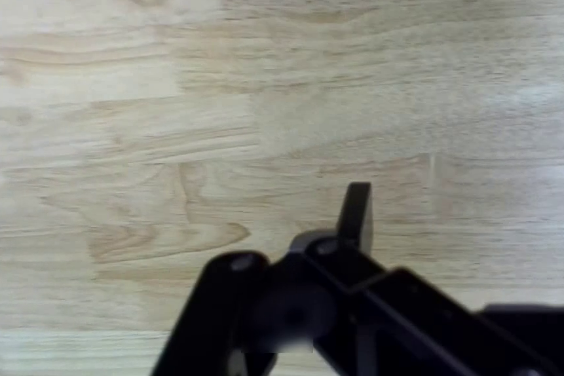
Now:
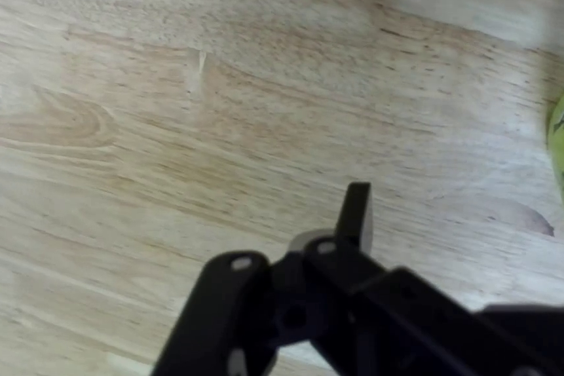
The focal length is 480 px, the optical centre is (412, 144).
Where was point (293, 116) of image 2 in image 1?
[516, 181]
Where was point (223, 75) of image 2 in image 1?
[452, 166]
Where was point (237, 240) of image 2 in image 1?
[486, 297]
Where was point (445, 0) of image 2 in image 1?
out of view
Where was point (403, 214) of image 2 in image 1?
out of view
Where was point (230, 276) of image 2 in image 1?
on the gripper
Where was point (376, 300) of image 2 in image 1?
on the gripper
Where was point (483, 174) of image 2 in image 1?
out of view
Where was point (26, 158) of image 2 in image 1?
hidden
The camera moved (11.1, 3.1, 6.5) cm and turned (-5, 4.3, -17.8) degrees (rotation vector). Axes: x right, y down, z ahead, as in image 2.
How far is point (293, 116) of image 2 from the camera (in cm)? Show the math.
Same point in image 1: (516, 181)
Lens distortion: small
Corrected for the turn = (516, 181) rotated by (5, -4.3, 17.8) degrees = (469, 163)
Disparity in x = 469 - 293 = 176 px
Pixels from centre = 469 - 412 = 57 px
Depth = (focal length · move right - pixels from centre · move ahead) / disparity = (480 · 11.1 - 57 · 6.5) / 176 = (5328 - 370.5) / 176 = 4957.5 / 176 = 28.2 cm
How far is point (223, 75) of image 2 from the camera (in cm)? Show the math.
Same point in image 1: (452, 166)
Lens distortion: small
Corrected for the turn = (452, 166) rotated by (5, -4.3, 17.8) degrees = (414, 130)
Disparity in x = 414 - 223 = 191 px
Pixels from centre = 414 - 412 = 2 px
Depth = (focal length · move right - pixels from centre · move ahead) / disparity = (480 · 11.1 - 2 · 6.5) / 191 = (5328 - 13) / 191 = 5315 / 191 = 27.8 cm
